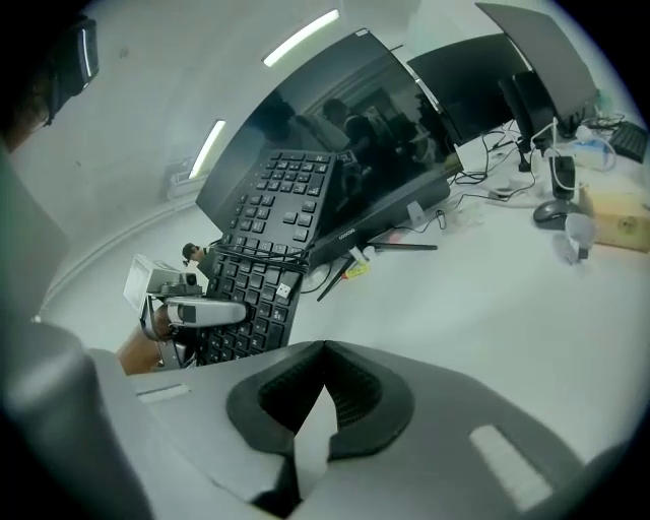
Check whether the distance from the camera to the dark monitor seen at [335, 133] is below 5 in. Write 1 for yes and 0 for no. 0
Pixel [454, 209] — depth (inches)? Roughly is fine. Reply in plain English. Pixel [454, 209] lies at roughly 12 in from the camera.
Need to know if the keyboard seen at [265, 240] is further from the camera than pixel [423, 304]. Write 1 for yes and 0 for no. 0
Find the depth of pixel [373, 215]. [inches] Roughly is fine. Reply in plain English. Relative to the camera, pixel [373, 215] sits at a depth of 13 in.
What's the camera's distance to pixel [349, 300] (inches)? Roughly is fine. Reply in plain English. Measured from the camera, pixel [349, 300] is 14 in away.
